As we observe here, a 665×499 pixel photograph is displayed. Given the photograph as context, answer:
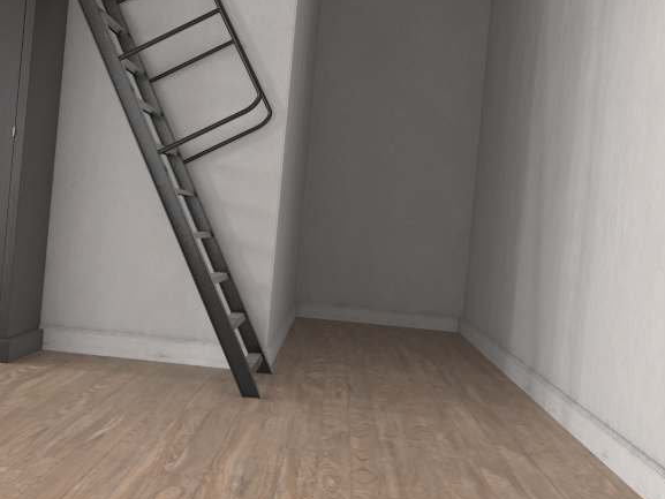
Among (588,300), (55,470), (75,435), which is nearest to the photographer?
(55,470)

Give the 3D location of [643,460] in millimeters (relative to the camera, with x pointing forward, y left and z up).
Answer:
(3733, -1089, -741)

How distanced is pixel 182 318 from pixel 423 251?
3.94 metres

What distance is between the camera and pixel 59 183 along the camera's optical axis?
18.8ft

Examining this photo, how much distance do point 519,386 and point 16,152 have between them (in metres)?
3.19

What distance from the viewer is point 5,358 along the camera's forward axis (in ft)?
16.8

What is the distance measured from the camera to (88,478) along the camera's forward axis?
3.15 meters

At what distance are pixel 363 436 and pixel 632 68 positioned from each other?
1905mm

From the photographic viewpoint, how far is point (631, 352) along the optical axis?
408 cm

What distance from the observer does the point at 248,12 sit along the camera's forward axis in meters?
5.71

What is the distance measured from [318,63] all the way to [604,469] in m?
5.87

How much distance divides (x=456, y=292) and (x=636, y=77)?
16.8 ft

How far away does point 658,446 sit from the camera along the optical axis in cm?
366

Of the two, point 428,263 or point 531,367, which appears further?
point 428,263

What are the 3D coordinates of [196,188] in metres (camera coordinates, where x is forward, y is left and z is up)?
(5.74, 0.77, 0.35)

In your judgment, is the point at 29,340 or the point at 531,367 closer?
the point at 29,340

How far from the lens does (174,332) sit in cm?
575

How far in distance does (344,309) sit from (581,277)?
4464 millimetres

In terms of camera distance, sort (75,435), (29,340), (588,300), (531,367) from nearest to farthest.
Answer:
(75,435)
(588,300)
(29,340)
(531,367)

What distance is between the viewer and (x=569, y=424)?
485 centimetres

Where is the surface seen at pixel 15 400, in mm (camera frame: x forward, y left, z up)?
(4225, 1335, -638)

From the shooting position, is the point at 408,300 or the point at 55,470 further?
the point at 408,300

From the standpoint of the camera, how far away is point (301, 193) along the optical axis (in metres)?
8.59
